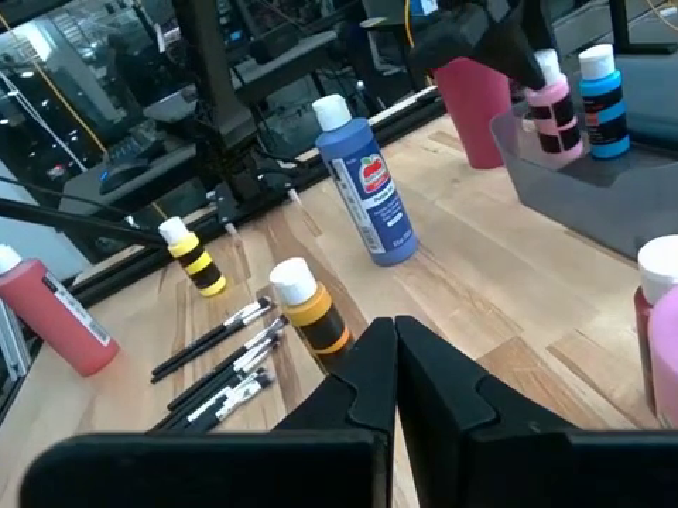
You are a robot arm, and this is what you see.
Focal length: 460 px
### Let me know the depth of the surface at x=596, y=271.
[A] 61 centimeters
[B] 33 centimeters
B

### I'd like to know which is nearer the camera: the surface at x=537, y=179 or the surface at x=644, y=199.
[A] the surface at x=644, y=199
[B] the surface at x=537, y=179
A

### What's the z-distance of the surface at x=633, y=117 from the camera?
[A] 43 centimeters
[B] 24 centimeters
A

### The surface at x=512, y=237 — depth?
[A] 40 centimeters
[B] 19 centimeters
A

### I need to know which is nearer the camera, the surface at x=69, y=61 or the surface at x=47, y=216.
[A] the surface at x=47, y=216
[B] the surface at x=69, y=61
A

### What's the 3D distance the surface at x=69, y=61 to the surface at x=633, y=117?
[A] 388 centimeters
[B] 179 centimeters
A

